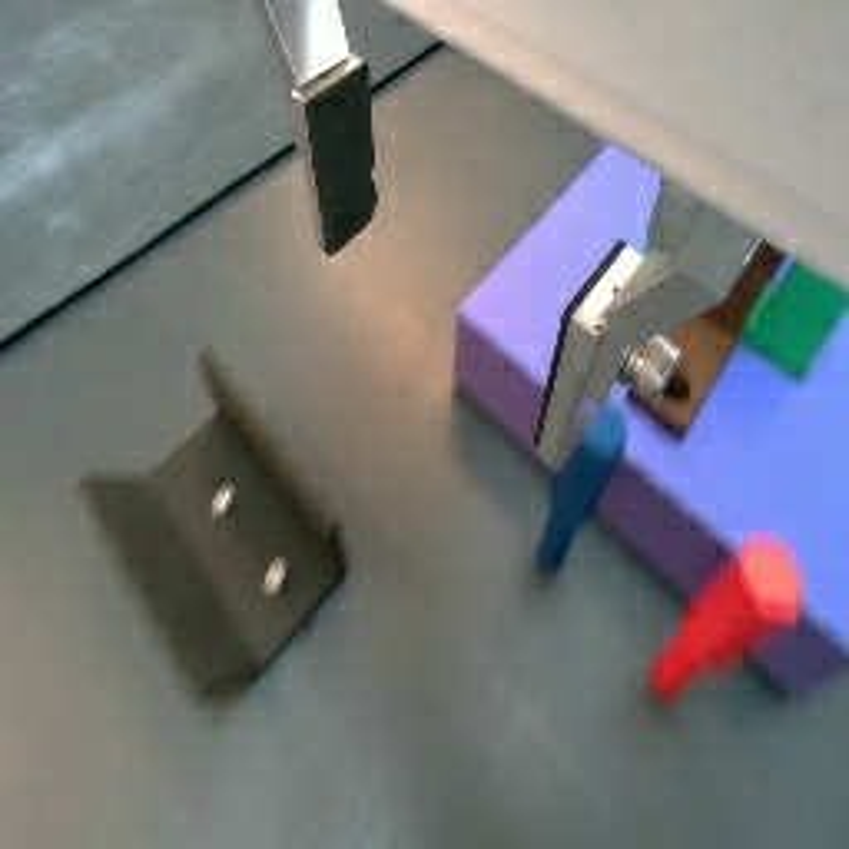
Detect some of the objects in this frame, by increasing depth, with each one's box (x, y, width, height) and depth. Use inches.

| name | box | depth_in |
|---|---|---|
| red plastic peg | [650, 537, 153, 163] | 7.2 |
| purple box | [454, 146, 395, 547] | 10.3 |
| green block | [743, 262, 106, 116] | 10.7 |
| brown block | [630, 245, 153, 193] | 11.1 |
| black metal bracket | [83, 352, 262, 344] | 11.5 |

